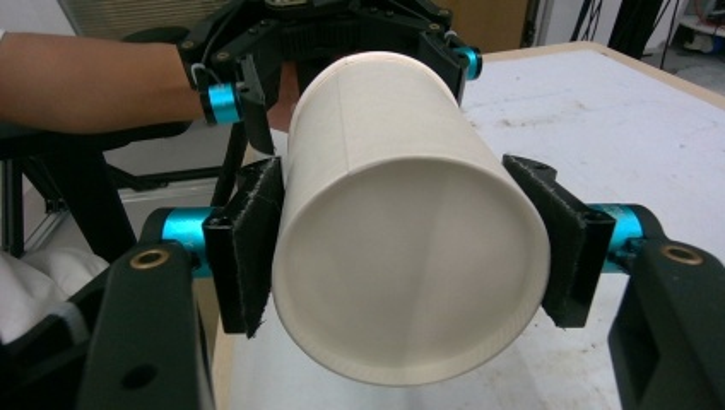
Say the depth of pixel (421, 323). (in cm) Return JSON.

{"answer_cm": 8.7}

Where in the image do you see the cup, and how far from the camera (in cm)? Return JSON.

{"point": [402, 212], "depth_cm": 7.6}

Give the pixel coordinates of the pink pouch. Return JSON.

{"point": null}

